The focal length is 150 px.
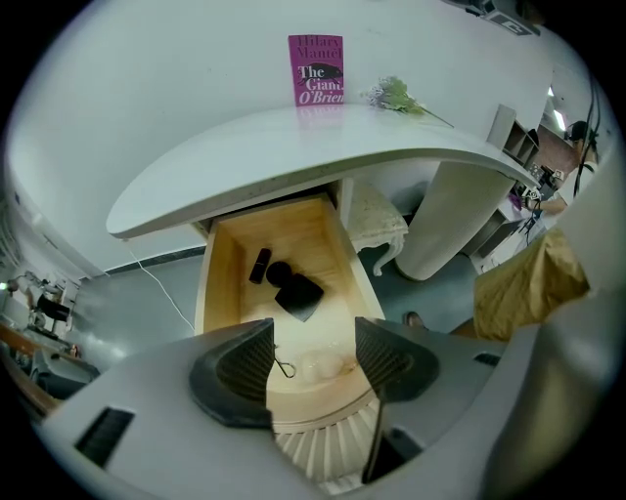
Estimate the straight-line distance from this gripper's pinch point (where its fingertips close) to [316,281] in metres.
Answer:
0.154

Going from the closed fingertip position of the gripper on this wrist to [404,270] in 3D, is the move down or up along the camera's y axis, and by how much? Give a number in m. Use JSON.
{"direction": "down", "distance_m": 0.076}

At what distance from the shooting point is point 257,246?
1.046ft

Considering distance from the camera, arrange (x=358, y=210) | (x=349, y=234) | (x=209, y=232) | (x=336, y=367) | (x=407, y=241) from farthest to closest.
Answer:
(x=407, y=241)
(x=358, y=210)
(x=349, y=234)
(x=209, y=232)
(x=336, y=367)

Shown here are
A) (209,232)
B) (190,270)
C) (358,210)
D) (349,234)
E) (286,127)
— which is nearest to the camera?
(286,127)

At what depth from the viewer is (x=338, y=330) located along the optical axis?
214 millimetres

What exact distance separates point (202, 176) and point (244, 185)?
46 mm

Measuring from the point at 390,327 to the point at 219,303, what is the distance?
8.72 inches

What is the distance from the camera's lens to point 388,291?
2.543ft

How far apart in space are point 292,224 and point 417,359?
11.23 inches

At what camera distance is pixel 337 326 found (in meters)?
0.218

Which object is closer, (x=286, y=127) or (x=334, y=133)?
(x=334, y=133)

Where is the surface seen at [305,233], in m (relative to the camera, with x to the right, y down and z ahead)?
(-0.018, -0.033, 0.324)

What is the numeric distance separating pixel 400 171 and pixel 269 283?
801mm

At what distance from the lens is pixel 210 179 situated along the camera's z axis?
0.072 metres

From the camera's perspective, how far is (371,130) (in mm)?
115

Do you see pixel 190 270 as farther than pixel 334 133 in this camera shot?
Yes

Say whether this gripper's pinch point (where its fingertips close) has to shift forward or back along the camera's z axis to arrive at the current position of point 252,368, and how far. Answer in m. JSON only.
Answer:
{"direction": "back", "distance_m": 0.047}

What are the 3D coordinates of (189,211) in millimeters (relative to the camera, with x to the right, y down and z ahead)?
(-64, -19, 61)

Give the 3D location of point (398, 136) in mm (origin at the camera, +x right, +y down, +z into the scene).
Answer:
(79, -105, 106)

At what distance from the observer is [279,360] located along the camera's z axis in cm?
19.4

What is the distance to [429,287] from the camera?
29.48 inches

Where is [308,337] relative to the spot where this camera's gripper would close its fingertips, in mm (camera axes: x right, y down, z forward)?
(-16, 88, 103)

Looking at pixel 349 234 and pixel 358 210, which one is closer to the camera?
pixel 349 234

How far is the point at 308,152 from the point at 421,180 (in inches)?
37.01

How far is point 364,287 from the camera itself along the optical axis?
162 mm

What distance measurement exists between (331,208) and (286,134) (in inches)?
5.77
